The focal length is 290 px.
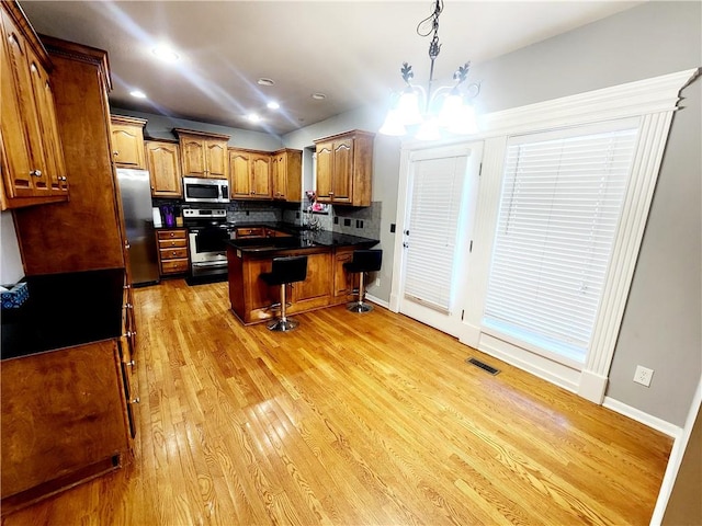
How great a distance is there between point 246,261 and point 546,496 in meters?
3.00

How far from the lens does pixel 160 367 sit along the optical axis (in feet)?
8.10

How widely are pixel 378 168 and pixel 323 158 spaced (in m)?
0.95

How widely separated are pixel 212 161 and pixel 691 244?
5.87 m

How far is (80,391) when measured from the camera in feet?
4.44

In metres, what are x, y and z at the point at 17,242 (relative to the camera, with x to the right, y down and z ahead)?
(-2.28, -0.14, 1.97)

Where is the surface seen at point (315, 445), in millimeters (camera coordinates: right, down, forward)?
(-216, 1106, 1750)

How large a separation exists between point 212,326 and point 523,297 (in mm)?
3201

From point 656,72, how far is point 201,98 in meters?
4.59

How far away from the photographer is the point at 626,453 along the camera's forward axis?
1.77 meters

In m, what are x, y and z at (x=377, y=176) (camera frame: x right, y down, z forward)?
(0.36, -1.16, 3.88)

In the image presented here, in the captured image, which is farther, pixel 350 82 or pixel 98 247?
pixel 350 82

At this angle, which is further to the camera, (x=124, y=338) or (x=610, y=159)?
(x=610, y=159)

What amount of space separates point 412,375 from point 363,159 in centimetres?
273

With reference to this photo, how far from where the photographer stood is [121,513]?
134cm

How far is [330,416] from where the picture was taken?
1981 millimetres

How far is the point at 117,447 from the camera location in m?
1.49

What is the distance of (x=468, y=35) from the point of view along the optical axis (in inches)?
88.2

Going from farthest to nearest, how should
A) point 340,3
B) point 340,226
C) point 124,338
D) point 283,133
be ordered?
1. point 283,133
2. point 340,226
3. point 340,3
4. point 124,338

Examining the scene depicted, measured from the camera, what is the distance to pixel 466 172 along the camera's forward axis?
2.88 m

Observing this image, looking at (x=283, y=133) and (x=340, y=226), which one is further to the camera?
(x=283, y=133)

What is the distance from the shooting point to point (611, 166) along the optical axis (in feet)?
6.64

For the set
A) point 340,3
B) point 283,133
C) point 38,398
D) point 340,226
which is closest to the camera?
point 38,398
